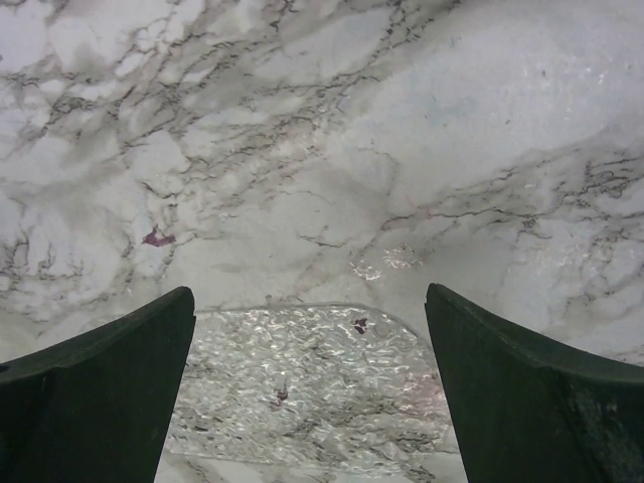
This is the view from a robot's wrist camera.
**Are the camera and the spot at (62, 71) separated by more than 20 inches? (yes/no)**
No.

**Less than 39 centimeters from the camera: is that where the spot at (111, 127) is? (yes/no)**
Yes.

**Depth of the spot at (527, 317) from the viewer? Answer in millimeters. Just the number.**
200

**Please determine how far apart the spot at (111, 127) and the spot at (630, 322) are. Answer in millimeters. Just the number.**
315

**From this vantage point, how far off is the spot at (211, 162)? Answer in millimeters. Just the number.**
237

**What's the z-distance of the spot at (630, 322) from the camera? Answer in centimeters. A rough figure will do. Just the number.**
19

